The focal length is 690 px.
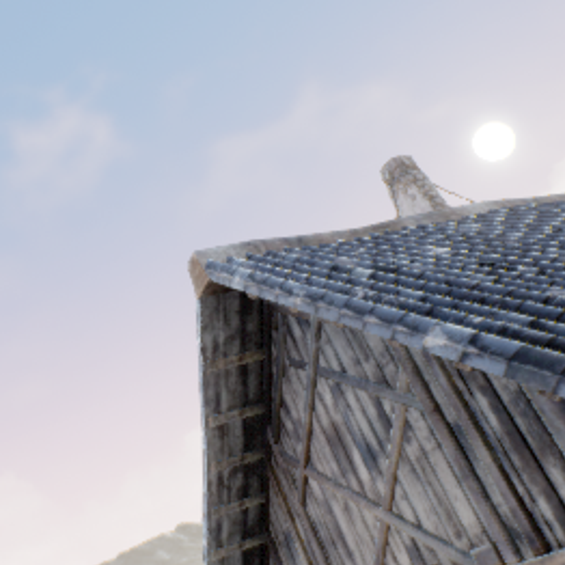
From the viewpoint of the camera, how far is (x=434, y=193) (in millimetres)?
12374

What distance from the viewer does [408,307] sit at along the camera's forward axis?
13.2ft

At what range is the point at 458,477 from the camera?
4.63 m

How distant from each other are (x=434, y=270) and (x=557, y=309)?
125 cm

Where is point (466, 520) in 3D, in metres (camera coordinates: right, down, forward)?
(1.10, 1.47, 4.64)

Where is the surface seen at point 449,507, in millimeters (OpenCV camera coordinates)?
(1023, 1430, 4751)

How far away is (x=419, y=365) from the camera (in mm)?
4737

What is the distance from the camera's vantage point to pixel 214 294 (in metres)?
5.97

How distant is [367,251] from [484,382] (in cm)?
179

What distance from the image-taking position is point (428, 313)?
12.7 ft

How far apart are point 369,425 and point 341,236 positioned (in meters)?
1.90

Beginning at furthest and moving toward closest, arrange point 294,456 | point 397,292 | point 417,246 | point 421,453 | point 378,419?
point 294,456
point 417,246
point 378,419
point 421,453
point 397,292

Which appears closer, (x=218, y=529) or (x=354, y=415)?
(x=354, y=415)

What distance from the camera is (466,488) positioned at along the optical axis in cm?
452

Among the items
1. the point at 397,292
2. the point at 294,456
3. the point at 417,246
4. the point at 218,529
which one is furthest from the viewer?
the point at 218,529

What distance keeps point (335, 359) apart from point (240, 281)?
39.0 inches

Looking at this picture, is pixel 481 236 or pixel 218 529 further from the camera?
pixel 218 529

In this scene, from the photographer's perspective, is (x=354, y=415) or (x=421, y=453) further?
(x=354, y=415)

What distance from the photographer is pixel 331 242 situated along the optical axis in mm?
6418

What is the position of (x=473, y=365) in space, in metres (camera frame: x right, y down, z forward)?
(0.84, 0.37, 3.37)

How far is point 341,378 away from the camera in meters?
5.49

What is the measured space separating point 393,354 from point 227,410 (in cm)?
208

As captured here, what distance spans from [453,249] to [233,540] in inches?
140
